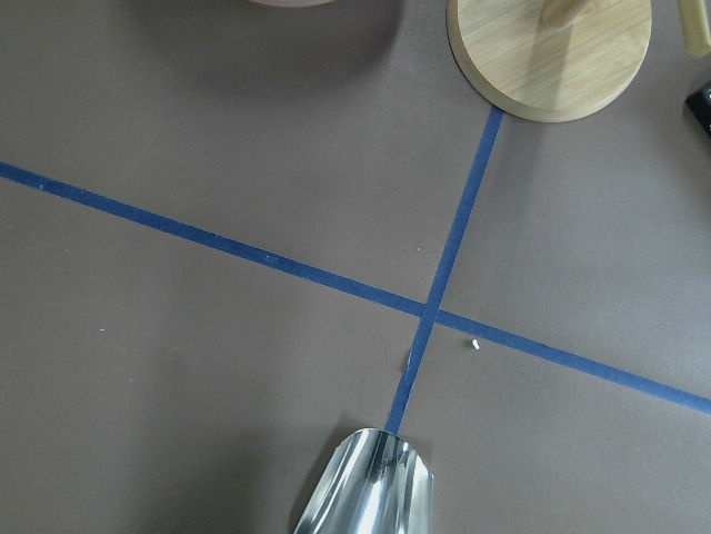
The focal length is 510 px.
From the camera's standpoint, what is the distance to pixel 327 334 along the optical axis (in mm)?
365

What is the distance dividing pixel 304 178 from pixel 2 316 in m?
0.23

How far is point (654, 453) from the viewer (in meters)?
0.38

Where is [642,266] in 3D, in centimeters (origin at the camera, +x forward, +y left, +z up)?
(37.9, -21.1, -0.1)

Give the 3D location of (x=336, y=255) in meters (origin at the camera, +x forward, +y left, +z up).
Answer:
(0.367, 0.015, 0.007)

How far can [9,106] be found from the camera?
0.36 meters

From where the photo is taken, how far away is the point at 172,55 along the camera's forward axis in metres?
0.36

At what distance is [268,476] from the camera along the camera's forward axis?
1.181ft

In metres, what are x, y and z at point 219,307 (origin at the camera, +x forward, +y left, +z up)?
(0.362, 0.097, -0.030)

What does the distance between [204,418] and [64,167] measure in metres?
0.20

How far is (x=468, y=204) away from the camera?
1.226 feet

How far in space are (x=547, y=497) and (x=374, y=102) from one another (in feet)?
1.02

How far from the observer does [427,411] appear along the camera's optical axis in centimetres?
36.7

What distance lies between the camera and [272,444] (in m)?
0.36

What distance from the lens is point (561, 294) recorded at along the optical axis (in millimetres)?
375

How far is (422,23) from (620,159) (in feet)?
0.58

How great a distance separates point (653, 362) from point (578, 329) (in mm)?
62

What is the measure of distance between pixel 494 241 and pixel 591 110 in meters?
0.12
